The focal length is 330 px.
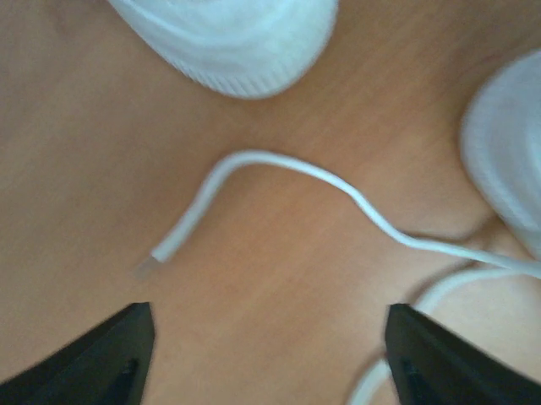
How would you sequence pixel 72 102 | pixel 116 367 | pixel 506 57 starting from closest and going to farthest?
pixel 116 367 < pixel 506 57 < pixel 72 102

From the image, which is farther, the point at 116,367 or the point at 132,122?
the point at 132,122

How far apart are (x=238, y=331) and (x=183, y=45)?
0.151 meters

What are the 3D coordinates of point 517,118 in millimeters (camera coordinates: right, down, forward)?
(102, -35, 133)

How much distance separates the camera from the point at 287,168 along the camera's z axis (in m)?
0.179

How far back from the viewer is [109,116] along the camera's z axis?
184 mm

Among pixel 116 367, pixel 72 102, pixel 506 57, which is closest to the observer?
pixel 116 367

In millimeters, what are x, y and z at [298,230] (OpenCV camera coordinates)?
(17, 15, 182)

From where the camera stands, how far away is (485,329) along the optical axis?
17.9 centimetres

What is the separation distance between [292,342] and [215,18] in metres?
0.168

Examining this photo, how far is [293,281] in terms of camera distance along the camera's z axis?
7.31 inches

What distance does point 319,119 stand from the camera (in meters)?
0.175

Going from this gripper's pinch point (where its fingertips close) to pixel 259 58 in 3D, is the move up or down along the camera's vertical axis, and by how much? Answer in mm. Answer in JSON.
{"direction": "up", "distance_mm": 94}

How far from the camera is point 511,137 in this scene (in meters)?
0.136

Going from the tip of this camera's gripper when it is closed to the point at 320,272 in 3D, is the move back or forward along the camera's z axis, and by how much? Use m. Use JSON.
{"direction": "forward", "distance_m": 0.088}

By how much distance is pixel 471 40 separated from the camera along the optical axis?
16.4 cm

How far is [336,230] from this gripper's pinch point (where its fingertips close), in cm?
9.5

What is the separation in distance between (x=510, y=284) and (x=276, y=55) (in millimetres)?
169

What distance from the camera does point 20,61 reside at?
0.606 ft

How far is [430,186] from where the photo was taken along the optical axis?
0.174m

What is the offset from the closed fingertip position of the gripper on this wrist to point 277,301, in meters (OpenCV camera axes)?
(0.005, 0.021, 0.092)

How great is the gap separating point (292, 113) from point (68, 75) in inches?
5.01

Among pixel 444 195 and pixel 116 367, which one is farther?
pixel 444 195

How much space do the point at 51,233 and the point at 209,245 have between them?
96mm

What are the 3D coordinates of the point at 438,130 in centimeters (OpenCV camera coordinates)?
(8.9, -3.8, 17.0)

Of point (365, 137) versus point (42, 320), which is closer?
point (365, 137)

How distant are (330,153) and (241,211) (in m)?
0.057
